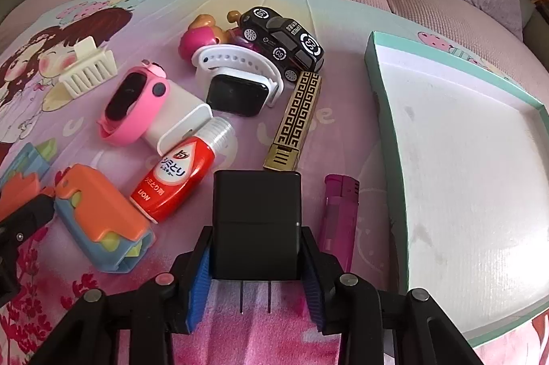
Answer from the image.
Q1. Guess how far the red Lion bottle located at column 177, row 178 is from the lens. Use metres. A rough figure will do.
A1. It's roughly 0.13 metres from the lens.

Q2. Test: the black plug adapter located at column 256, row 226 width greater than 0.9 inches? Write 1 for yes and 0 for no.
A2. 1

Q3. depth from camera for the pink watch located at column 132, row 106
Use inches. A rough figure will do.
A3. Depth: 5 inches.

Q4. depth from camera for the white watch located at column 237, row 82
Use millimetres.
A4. 143 millimetres from the camera.

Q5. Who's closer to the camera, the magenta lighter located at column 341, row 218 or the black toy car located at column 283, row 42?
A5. The closer one is the magenta lighter.

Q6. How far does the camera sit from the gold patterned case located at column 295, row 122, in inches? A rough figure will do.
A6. Close to 5 inches.

